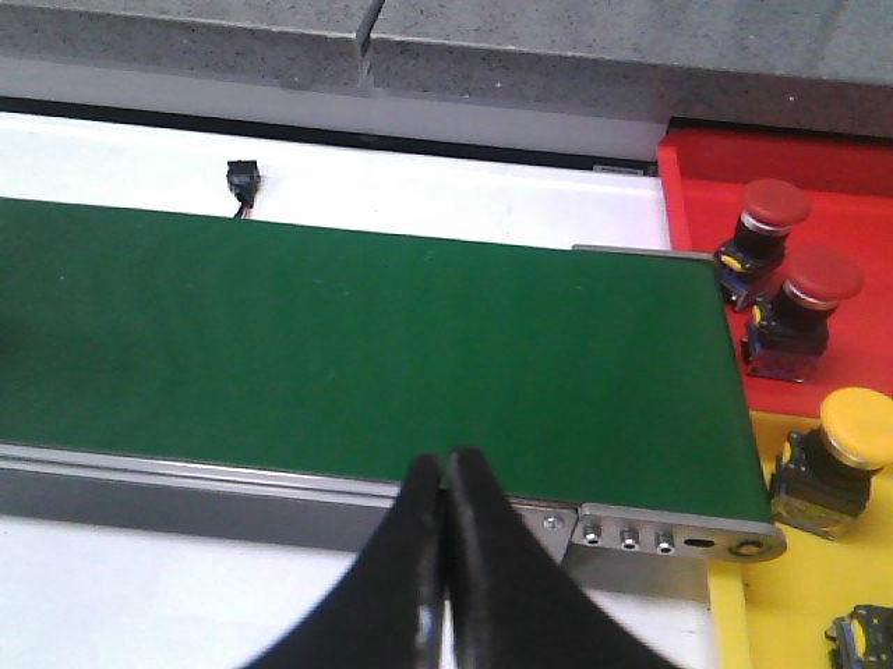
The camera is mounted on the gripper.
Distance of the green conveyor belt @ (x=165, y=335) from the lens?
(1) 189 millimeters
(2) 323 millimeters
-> (2)
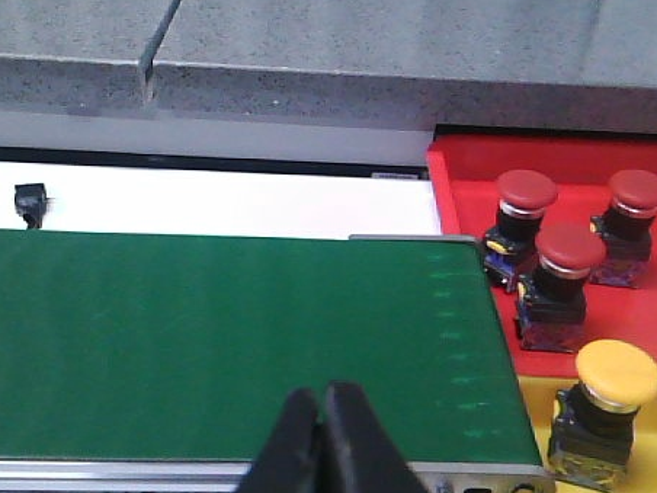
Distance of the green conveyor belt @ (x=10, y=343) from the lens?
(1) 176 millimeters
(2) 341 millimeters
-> (2)
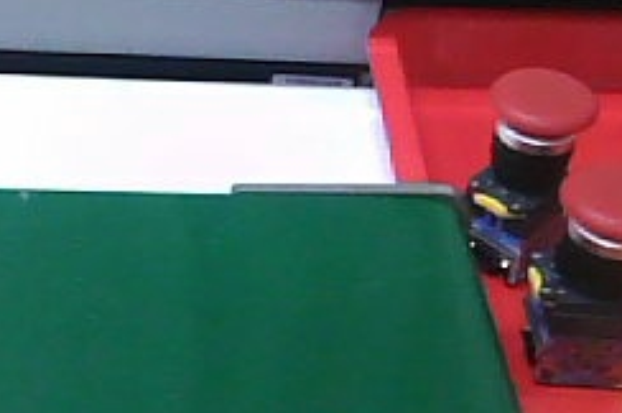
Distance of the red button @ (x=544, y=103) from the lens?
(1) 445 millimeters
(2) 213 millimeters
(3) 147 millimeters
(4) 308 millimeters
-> (1)
